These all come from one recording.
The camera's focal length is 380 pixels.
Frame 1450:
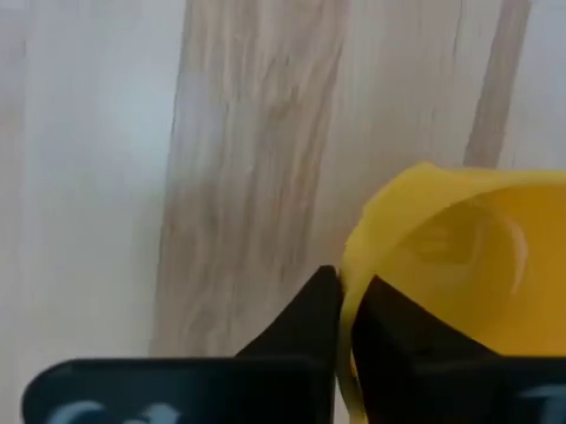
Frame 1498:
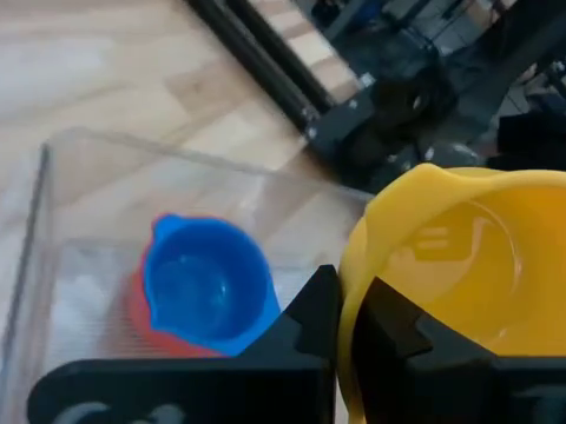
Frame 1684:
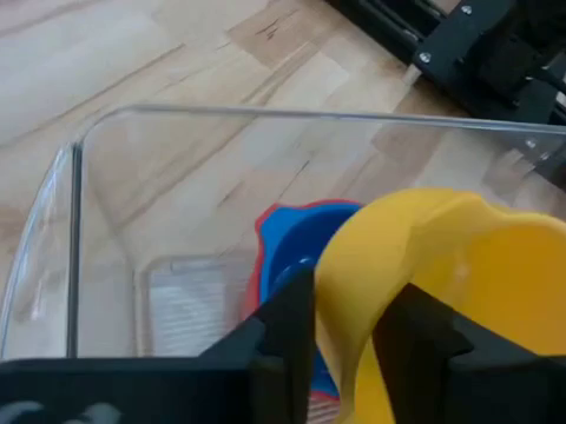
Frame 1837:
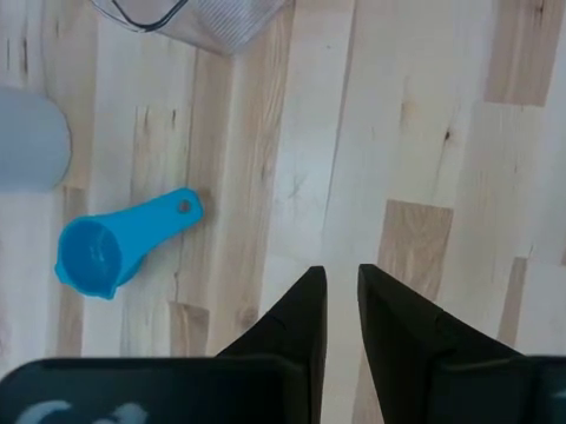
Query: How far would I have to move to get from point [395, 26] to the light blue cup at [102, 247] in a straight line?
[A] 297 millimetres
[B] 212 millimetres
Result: A
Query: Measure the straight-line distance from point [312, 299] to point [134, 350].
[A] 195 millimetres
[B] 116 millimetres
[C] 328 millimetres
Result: C
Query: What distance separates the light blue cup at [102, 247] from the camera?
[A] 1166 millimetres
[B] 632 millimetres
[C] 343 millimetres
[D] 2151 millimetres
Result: C
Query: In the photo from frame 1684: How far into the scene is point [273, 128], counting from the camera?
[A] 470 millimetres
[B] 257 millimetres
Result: B
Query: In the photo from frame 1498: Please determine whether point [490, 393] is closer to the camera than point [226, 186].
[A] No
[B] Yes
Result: B
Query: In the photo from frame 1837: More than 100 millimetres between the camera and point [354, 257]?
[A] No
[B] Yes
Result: B
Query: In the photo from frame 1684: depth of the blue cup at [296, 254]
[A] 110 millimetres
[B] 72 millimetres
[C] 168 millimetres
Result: C
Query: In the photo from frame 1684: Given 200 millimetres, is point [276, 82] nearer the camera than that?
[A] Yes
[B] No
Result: B
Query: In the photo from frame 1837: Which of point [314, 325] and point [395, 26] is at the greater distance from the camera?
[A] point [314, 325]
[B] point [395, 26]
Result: B
